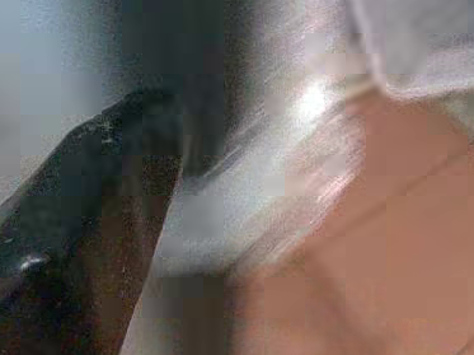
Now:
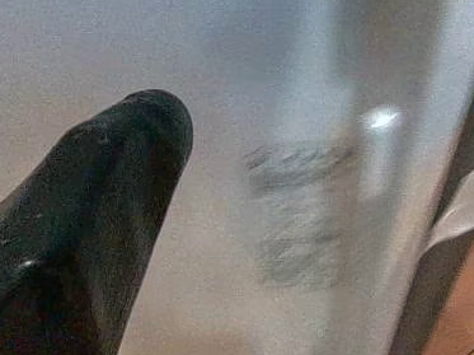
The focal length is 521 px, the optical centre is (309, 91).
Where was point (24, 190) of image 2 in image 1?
on the gripper
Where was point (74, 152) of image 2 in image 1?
on the gripper
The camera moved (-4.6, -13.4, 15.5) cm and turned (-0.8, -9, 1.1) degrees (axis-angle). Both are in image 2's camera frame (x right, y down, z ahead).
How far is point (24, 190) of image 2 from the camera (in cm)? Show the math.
Match in image 1: it moves with the camera, so can't triangulate
Depth ≈ 6.5 cm
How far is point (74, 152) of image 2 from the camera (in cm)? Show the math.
Match in image 1: it moves with the camera, so can't triangulate
Depth ≈ 7.1 cm
